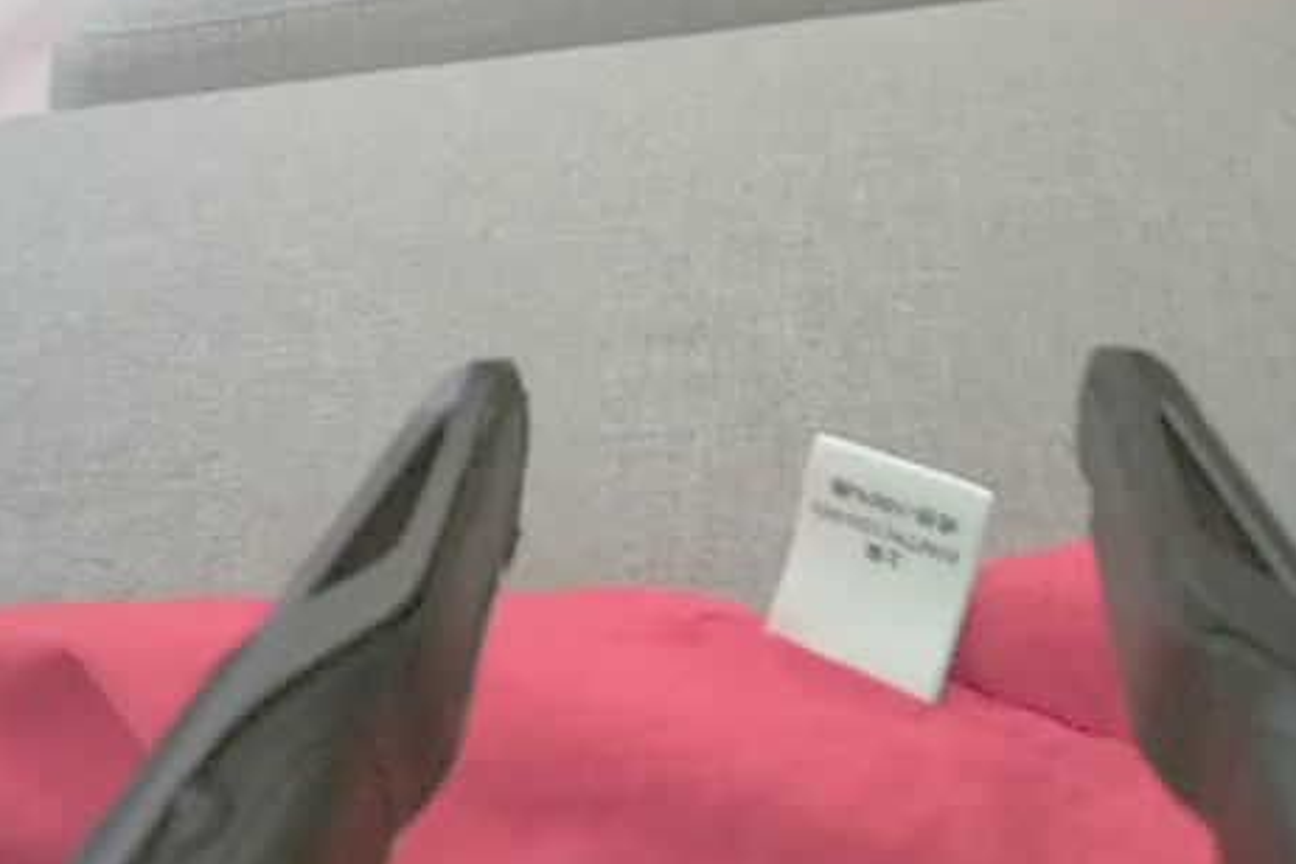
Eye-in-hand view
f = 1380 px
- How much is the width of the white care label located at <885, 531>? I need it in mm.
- 26 mm
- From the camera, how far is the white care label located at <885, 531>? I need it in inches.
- 7.6 in from the camera.
